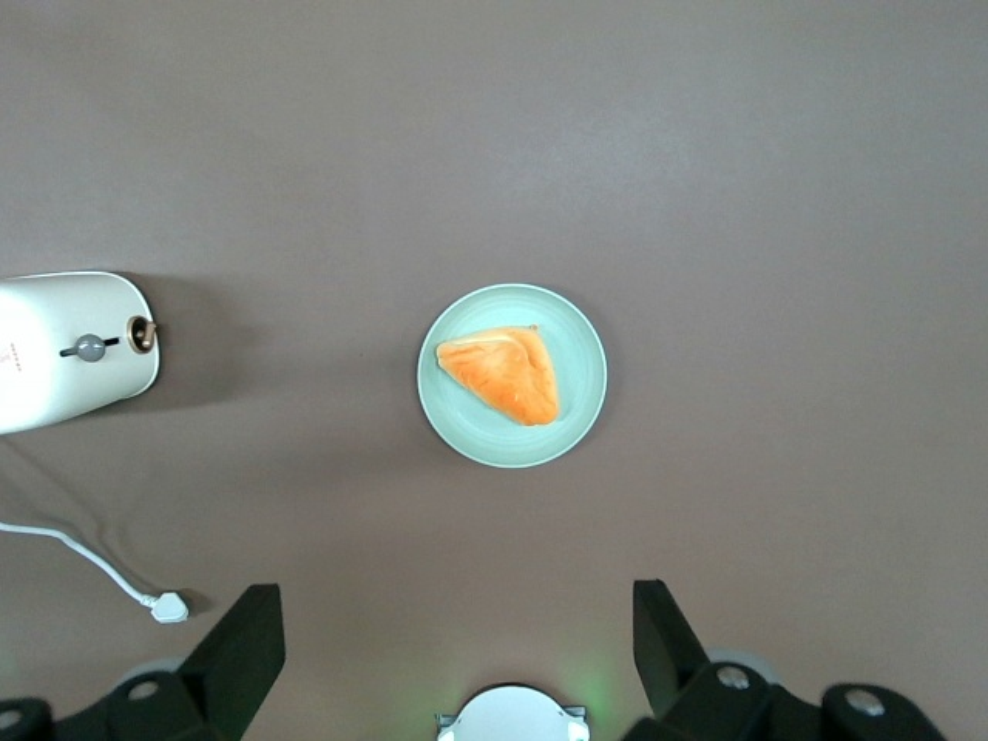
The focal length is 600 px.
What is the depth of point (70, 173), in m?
0.61
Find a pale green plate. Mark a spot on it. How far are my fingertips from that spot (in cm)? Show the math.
Where the fingertips would meet: at (463, 576), depth ≈ 15.5 cm
Pale green plate: at (474, 431), depth ≈ 65.0 cm
Ahead = object depth - fingertip depth = 65.0 - 15.5 = 49.5 cm
Right of the fingertips ≈ -1.9 cm
Down from the fingertips ≈ 1.2 cm
Total distance = sqrt(ahead^2 + right^2 + down^2) = sqrt(49.5^2 + (-1.9)^2 + 1.2^2) = 49.6 cm
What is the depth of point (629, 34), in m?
0.58
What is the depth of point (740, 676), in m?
0.09
